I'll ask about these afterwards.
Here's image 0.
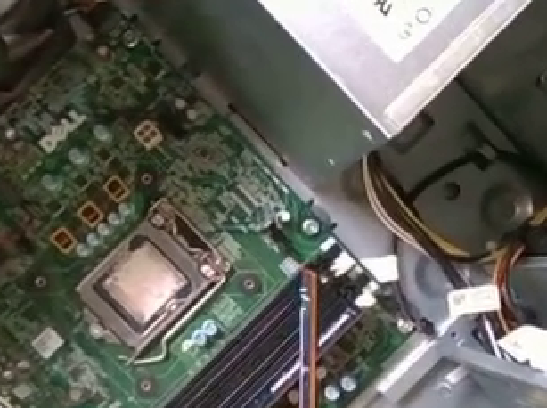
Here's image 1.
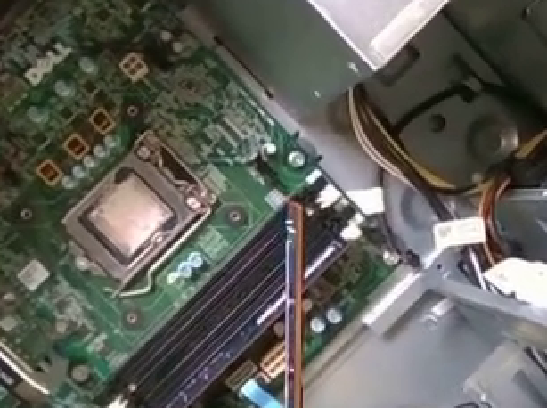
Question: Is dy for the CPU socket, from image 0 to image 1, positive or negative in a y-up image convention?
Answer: positive

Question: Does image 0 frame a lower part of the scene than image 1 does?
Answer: no

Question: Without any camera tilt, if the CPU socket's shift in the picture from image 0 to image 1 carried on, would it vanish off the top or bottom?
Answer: top

